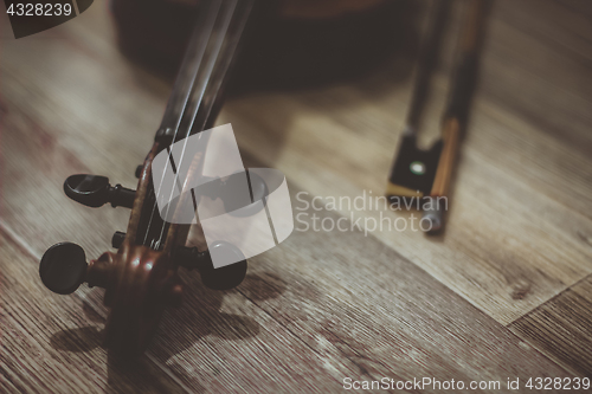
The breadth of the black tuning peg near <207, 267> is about 0.024 m.
